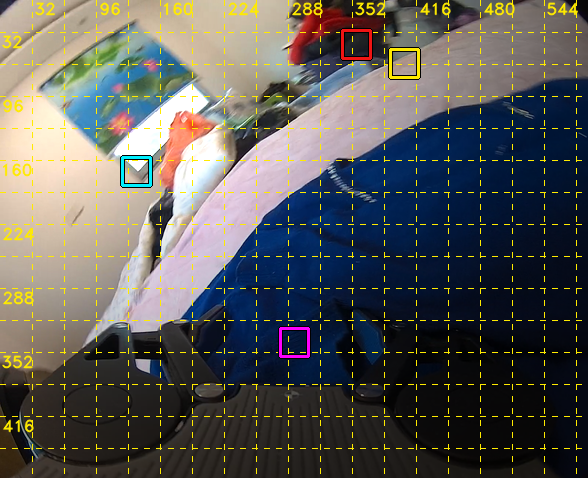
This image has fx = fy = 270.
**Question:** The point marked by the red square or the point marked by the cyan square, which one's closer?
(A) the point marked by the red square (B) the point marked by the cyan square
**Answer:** (A) the point marked by the red square

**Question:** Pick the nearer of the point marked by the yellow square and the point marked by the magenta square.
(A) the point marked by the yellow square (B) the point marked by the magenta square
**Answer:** (B) the point marked by the magenta square

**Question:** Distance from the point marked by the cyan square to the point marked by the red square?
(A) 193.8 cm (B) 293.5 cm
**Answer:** (A) 193.8 cm

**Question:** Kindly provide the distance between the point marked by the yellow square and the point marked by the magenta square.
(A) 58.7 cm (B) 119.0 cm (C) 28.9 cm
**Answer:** (A) 58.7 cm

